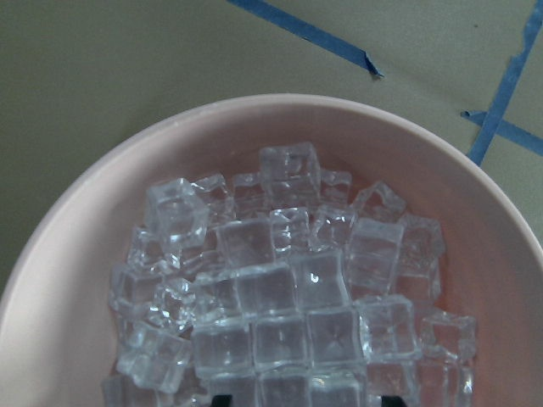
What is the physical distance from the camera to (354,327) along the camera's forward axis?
0.167m

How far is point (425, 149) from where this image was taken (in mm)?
145

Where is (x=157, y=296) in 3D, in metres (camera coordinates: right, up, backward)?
(-0.052, -0.043, -0.178)

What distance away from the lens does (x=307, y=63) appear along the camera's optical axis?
242 millimetres

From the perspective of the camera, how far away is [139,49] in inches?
9.36

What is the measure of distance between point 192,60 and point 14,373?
183mm

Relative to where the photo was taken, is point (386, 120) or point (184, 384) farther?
point (184, 384)

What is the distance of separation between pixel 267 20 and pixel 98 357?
0.686 feet

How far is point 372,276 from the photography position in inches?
6.80

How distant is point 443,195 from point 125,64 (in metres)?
0.193

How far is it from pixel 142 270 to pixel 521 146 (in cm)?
23.5

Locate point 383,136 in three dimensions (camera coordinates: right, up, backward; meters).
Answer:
(0.042, 0.025, -0.149)

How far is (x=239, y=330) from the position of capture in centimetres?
16.6

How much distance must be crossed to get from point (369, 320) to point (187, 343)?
0.080 m

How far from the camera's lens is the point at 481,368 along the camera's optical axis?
17.6 centimetres

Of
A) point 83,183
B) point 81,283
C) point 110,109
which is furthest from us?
point 110,109

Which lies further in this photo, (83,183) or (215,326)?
(215,326)

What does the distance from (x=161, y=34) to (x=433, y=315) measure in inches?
8.59

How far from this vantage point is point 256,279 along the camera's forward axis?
169 millimetres

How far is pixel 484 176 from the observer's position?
0.460 ft

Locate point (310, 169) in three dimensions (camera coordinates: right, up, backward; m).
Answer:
(0.017, 0.015, -0.173)

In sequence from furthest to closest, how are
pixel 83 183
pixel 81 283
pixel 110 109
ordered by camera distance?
pixel 110 109 > pixel 81 283 > pixel 83 183

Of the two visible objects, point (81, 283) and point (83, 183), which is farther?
point (81, 283)
